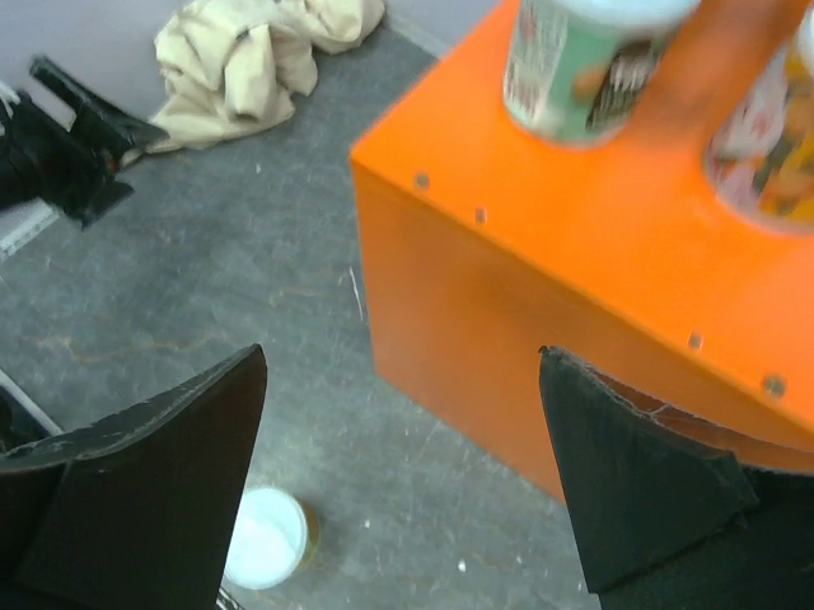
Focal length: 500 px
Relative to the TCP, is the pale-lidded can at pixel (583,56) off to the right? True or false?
true
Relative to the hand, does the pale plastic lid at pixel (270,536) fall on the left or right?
Left!
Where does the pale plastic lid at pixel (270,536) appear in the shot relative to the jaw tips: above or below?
The pale plastic lid at pixel (270,536) appears below the jaw tips in the shot.
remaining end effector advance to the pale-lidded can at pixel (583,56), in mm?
115 mm along the approach axis.
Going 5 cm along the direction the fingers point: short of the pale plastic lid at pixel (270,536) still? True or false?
false
